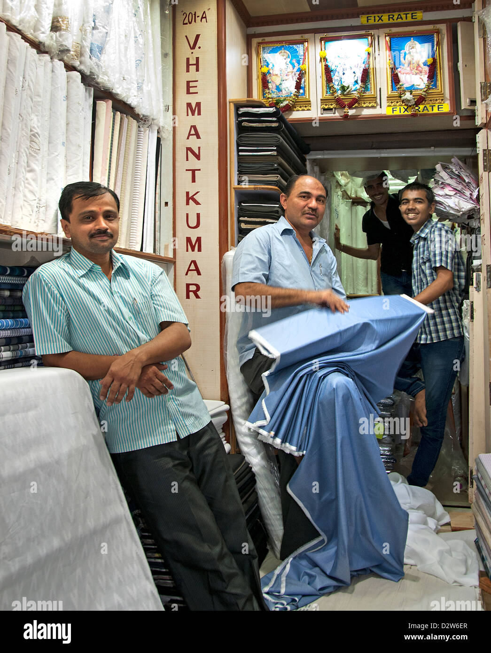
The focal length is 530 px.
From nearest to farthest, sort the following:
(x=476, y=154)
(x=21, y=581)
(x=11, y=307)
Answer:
1. (x=21, y=581)
2. (x=11, y=307)
3. (x=476, y=154)

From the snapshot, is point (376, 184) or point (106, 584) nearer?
point (106, 584)

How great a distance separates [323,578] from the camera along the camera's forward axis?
1942mm

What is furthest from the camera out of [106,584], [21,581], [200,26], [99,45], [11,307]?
[200,26]

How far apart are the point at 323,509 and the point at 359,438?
307 mm

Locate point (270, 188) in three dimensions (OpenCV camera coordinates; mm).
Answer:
(138, -753, 2896)

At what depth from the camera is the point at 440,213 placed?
3248mm

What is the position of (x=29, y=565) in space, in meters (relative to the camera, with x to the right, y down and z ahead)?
(-0.47, 0.53, 1.17)

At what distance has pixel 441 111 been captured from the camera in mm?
3217

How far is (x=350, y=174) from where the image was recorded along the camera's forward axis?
390cm

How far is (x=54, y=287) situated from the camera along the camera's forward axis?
1.59 meters

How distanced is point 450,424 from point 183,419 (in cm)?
228

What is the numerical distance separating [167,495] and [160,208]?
1647 mm

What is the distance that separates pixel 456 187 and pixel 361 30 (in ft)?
3.73

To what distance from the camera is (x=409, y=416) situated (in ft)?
11.1

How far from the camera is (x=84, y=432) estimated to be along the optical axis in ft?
4.84

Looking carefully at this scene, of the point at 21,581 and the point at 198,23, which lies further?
the point at 198,23

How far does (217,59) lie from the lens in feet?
9.28

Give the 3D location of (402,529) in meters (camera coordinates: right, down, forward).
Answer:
(0.59, 0.77, 2.02)

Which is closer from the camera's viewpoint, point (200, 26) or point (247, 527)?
point (247, 527)

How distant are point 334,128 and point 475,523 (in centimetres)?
263

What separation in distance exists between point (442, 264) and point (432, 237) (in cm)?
17

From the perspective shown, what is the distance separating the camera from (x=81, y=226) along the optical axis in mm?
1716
